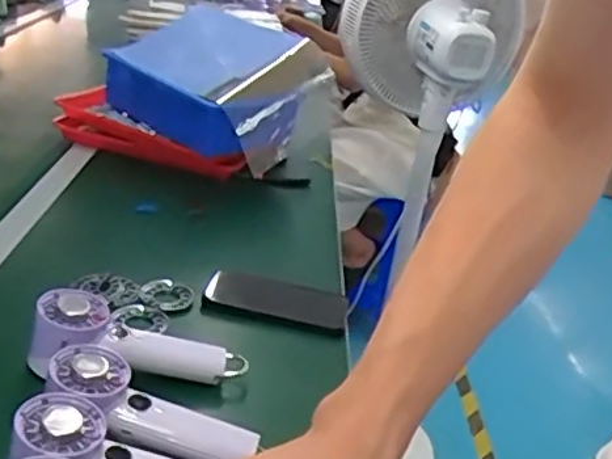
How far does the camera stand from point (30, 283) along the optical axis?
82.2cm

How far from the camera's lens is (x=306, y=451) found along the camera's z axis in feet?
1.137

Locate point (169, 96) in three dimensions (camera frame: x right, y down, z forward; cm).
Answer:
(-21.9, -21.4, 116.6)

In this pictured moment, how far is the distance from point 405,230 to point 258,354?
2.594 feet

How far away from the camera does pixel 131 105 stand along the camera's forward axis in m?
1.187

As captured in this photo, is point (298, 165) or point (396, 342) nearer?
point (396, 342)

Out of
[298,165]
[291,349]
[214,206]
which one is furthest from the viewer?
[298,165]

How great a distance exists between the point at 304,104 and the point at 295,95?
0.036m

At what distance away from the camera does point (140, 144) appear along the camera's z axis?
1.163 metres

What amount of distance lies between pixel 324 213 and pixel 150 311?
51.9 cm

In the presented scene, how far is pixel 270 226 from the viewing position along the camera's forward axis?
1147 millimetres

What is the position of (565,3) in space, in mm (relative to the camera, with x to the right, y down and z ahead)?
(135, -118, 390)

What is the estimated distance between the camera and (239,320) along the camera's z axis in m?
0.802

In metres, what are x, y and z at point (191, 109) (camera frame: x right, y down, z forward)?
(-0.181, -0.190, 1.152)

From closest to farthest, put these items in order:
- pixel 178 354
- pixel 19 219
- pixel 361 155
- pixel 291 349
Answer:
1. pixel 178 354
2. pixel 291 349
3. pixel 19 219
4. pixel 361 155

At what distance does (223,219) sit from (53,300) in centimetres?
43.6

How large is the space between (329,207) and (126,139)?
0.358 metres

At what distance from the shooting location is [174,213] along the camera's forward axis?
39.62 inches

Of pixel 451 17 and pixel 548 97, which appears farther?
pixel 451 17

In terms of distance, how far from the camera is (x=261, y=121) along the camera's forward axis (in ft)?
3.708

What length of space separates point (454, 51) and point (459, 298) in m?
0.952

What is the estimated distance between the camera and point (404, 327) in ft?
1.264

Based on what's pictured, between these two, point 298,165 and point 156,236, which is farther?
point 298,165
